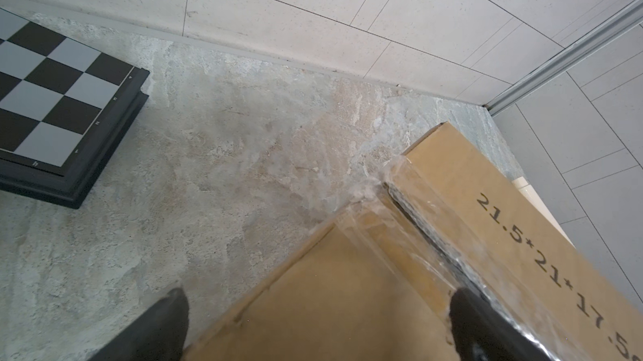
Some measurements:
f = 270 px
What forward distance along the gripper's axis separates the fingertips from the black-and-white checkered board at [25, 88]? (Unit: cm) 15.0 centimetres.
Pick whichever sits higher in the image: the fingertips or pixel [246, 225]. Pixel [246, 225].
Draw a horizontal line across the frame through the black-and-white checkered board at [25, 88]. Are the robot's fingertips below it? Yes.
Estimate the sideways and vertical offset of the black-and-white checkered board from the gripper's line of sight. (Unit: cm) Left by 22.7 centimetres, then up by 3.1 centimetres.
